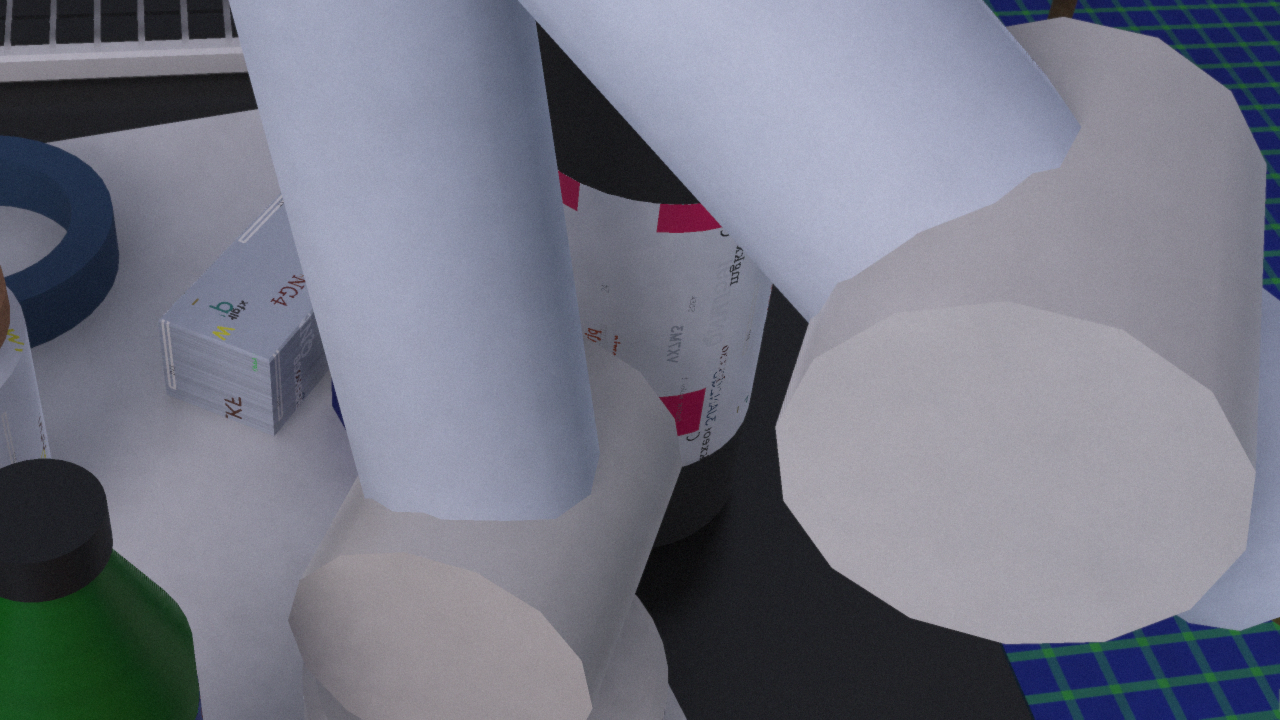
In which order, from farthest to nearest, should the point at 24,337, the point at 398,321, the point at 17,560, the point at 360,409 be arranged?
the point at 24,337, the point at 360,409, the point at 398,321, the point at 17,560

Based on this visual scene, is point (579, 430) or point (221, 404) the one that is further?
point (221, 404)

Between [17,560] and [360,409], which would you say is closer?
[17,560]

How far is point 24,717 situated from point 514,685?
0.13 m

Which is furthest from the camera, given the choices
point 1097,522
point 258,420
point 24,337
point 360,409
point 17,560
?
point 258,420

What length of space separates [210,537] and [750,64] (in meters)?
0.36

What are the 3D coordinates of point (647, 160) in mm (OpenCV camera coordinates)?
(2, -57, 506)

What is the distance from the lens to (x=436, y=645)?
1.521 ft

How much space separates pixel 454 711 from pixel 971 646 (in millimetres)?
208

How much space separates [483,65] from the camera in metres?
0.38

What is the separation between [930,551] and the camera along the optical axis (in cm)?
33.4

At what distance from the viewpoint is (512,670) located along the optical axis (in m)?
0.46

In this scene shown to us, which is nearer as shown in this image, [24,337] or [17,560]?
[17,560]

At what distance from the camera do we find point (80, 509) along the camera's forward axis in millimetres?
384

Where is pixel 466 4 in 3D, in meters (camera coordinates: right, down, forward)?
(-0.036, -0.073, 0.365)

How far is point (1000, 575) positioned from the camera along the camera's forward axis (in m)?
0.33

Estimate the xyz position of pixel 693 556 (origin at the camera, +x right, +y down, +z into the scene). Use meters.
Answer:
(0.019, 0.069, 0.627)

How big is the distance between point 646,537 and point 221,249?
29.2 centimetres

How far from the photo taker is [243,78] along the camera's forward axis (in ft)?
2.64

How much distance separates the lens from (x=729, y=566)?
0.62 metres

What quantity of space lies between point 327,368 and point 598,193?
0.19 meters

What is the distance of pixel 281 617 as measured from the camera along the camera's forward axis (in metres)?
0.59

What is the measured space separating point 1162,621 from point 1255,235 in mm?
1310
